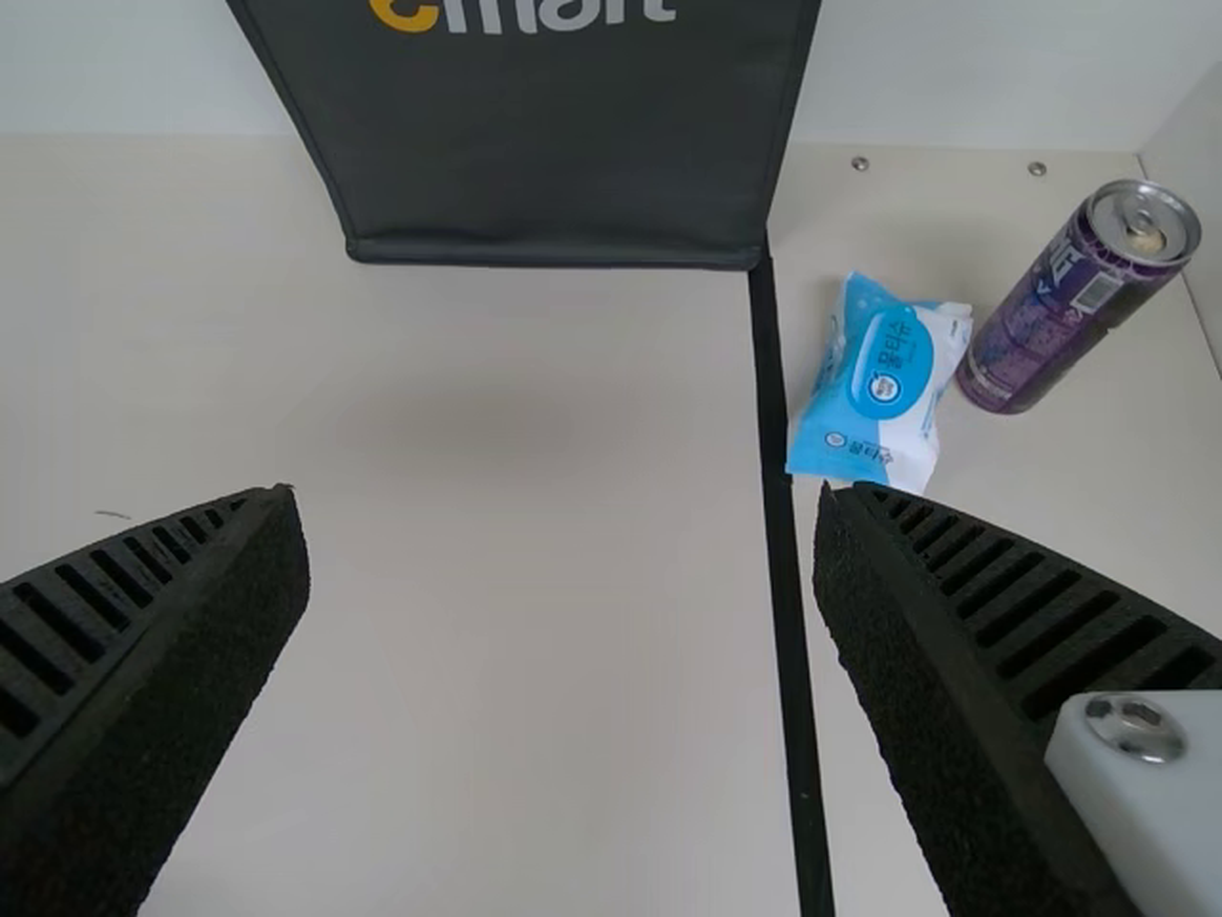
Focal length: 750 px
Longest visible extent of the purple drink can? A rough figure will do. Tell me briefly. Maybe 16 centimeters.
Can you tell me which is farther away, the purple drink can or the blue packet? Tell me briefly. The blue packet is more distant.
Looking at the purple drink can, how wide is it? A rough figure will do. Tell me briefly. About 5 centimeters, judging by the image.
